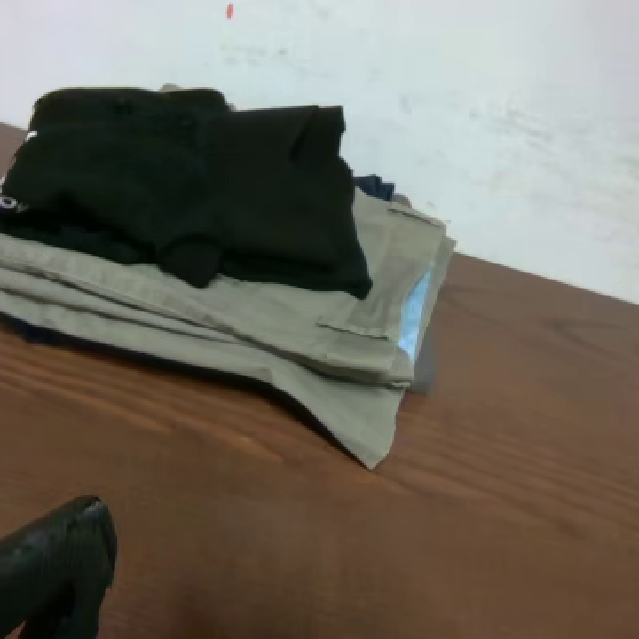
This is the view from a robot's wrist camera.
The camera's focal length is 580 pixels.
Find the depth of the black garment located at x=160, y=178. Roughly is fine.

33 cm

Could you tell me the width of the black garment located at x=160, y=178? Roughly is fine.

21 cm

